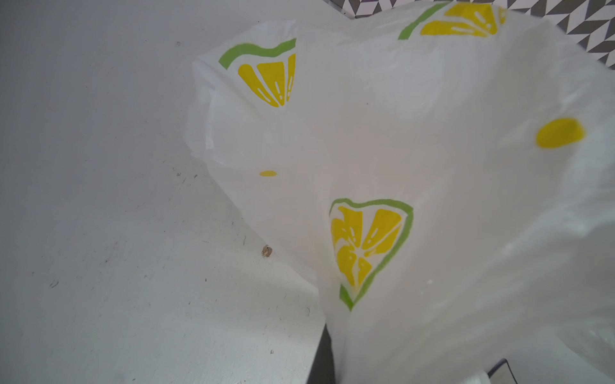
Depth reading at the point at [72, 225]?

around 7.2 inches

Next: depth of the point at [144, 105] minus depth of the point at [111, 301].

around 1.6 inches

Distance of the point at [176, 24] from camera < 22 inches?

yes

